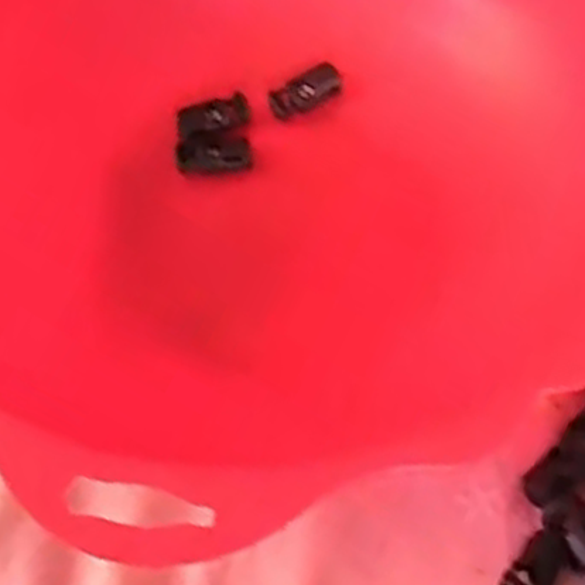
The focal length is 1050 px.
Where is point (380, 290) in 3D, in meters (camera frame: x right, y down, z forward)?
(0.029, -0.001, 0.345)

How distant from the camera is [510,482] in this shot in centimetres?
30.9

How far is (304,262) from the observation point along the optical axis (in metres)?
0.35

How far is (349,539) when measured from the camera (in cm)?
30.3

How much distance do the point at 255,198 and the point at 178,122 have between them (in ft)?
0.14

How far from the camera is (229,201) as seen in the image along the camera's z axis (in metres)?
0.37

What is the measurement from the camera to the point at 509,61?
0.32 meters

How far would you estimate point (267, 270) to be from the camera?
1.153ft

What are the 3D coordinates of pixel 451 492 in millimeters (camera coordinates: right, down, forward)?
(46, 58, 309)

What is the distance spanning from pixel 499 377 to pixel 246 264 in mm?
91

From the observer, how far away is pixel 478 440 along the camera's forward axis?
317 mm

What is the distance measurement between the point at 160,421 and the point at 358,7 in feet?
0.48

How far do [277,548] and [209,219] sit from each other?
0.381 ft

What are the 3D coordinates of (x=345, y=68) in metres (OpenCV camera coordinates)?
(0.020, -0.083, 0.388)

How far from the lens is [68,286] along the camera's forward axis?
335mm

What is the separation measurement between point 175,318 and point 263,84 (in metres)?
0.11

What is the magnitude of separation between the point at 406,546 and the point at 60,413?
4.09 inches

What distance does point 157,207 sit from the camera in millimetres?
364
